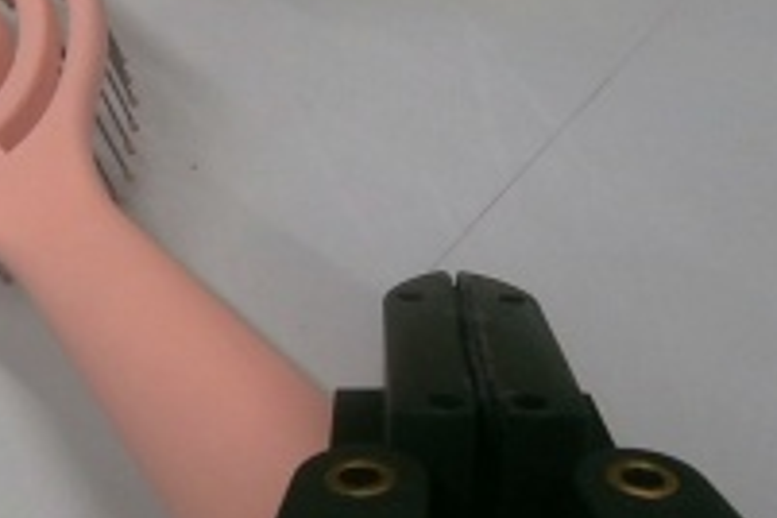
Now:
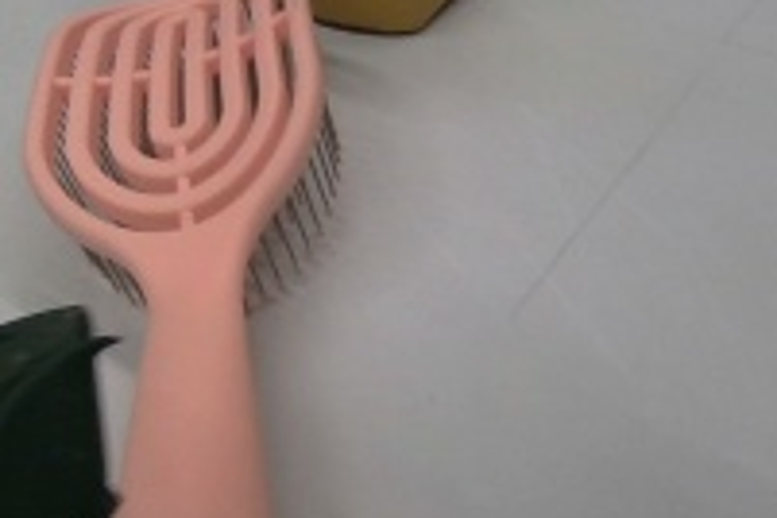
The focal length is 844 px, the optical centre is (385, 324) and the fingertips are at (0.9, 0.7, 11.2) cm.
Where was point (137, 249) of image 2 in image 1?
out of view
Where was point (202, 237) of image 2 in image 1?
[27, 166]
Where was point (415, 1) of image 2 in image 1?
out of view
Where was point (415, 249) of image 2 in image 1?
[308, 191]
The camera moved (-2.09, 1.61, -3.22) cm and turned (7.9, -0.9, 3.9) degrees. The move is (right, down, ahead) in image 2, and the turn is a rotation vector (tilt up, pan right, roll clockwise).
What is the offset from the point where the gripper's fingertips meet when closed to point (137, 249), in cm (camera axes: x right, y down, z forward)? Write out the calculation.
In image 1: out of view, so can't triangulate
Depth by eye ≈ 17.6 cm
Right of the camera = (x − centre x) × depth / focal length = (137 − 385) × 17.6 / 844 = -5.2 cm
Down from the camera = (y − centre y) × depth / focal length = (249 − 324) × 17.6 / 844 = -1.6 cm
Offset = (right, down, depth) − fingertips = (-5.2, -1.6, 17.6) − (0.9, 0.7, 11.2) = (-6.1, -2.3, 6.4) cm
Between the fingers? no
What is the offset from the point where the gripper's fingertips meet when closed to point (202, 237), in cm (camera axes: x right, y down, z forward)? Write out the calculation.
In image 1: (27, 166)
Lens distortion: small
With the camera's turn undone = (27, 166) rotated by (-7.9, 0.9, -3.9) degrees = (42, 308)
Shift in x = 42 − 202 = -160 px
Pixels from centre = 42 − 385 = -343 px
Depth = (focal length × move right − pixels from centre × move ahead) / shift = (844 × (-2.09) − (-343) × (-3.22)) / (-160) = (-1763.96 − 1104.46) / (-160) = -2868.42 / (-160) = 17.9 cm
Right of the camera = (x − centre x) × depth / focal length = (202 − 385) × 17.9 / 844 = -3.9 cm
Down from the camera = (y − centre y) × depth / focal length = (237 − 324) × 17.9 / 844 = -1.8 cm
Offset = (right, down, depth) − fingertips = (-3.9, -1.8, 17.9) − (0.9, 0.7, 11.2) = (-4.8, -2.5, 6.7) cm
Between the fingers? no
